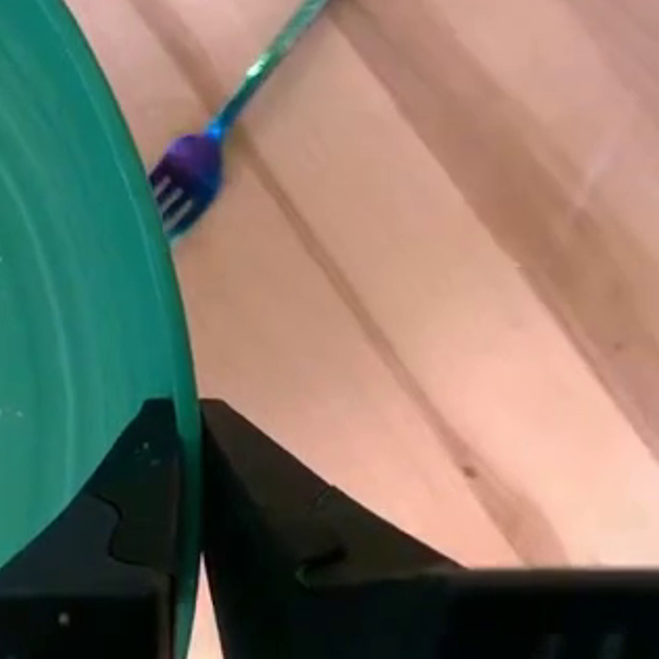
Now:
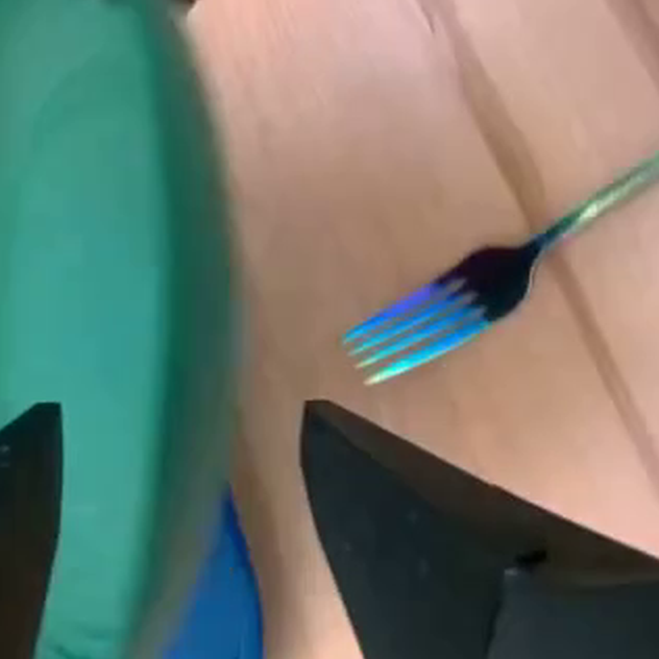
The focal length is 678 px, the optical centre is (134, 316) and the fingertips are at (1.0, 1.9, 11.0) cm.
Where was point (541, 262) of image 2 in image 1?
[226, 143]
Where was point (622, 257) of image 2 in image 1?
[288, 120]
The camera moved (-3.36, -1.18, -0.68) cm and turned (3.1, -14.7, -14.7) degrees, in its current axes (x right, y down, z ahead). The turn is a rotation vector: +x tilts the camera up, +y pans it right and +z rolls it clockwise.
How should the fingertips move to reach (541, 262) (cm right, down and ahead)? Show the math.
Match in image 1: (226, 143)
Lens distortion: small
Corrected for the turn = (226, 143) rotated by (-3.1, 14.7, 14.7) degrees = (450, 223)
Disparity in x = 450 − 541 = -91 px
Pixels from centre = 450 − 134 = 316 px
Depth = (focal length × move right − pixels from centre × move ahead) / disparity = (678 × (-3.36) − 316 × (-0.68)) / (-91) = (-2278.08 − (-214.88)) / (-91) = -2063.2 / (-91) = 22.7 cm
Right of the camera = (x − centre x) × depth / focal length = (541 − 134) × 22.7 / 678 = 13.6 cm
Down from the camera = (y − centre y) × depth / focal length = (262 − 316) × 22.7 / 678 = -1.8 cm
From the fingertips = (right, down, depth) − fingertips = (13.6, -1.8, 22.7) − (1.0, 1.9, 11.0) = (12.6, -3.7, 11.7) cm
Is that point where the fingertips would close? no
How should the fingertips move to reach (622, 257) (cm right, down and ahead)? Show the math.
Match in image 1: (288, 120)
Lens distortion: small
Corrected for the turn = (288, 120) rotated by (-3.1, 14.7, 14.7) degrees = (528, 213)
Disparity in x = 528 − 622 = -94 px
Pixels from centre = 528 − 134 = 394 px
Depth = (focal length × move right − pixels from centre × move ahead) / disparity = (678 × (-3.36) − 394 × (-0.68)) / (-94) = (-2278.08 − (-267.92)) / (-94) = -2010.16 / (-94) = 21.4 cm
Right of the camera ≈ 15.6 cm
Down from the camera ≈ -1.9 cm
From the fingertips = (right, down, depth) − fingertips = (15.6, -1.9, 21.4) − (1.0, 1.9, 11.0) = (14.6, -3.8, 10.4) cm
Is that point where the fingertips would close? no
